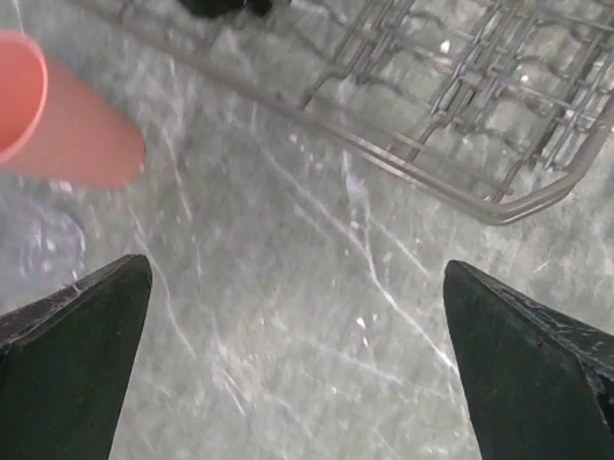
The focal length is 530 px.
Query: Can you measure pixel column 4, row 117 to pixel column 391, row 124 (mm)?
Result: 276 mm
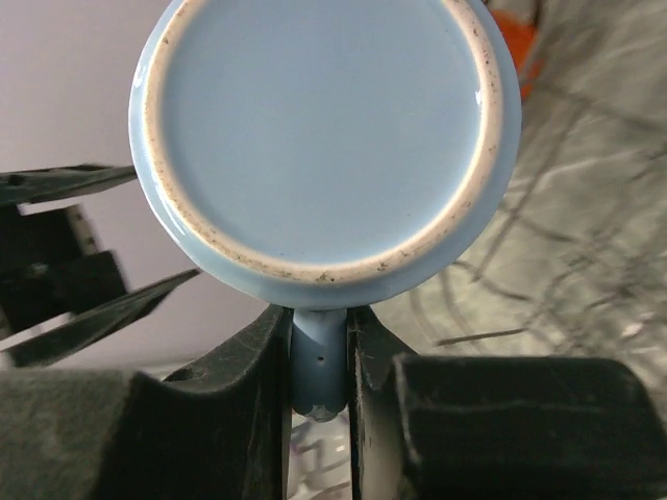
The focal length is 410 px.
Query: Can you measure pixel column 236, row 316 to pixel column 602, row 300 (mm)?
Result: 696 mm
